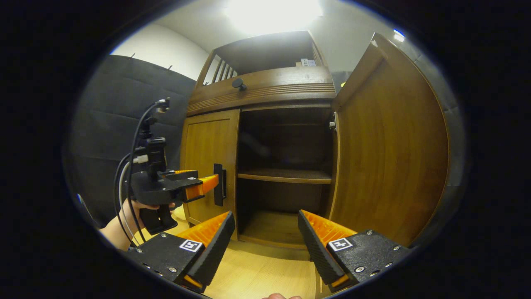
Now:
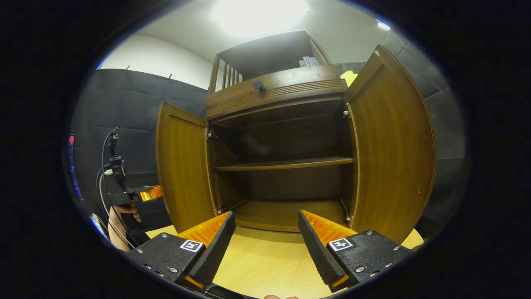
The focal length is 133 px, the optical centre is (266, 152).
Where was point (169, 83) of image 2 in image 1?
[168, 74]
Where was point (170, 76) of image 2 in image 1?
[170, 67]
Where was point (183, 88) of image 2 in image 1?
[182, 80]
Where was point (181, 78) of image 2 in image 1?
[180, 70]
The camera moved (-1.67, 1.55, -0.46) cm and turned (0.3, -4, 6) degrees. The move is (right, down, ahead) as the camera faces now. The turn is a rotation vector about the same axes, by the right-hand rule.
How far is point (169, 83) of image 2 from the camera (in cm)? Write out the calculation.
In image 1: (168, 74)
Lens distortion: too large to triangulate
Depth by eye ≈ 101.2 cm
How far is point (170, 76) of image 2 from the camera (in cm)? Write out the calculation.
In image 1: (170, 67)
Lens distortion: too large to triangulate
Depth by eye ≈ 100.6 cm
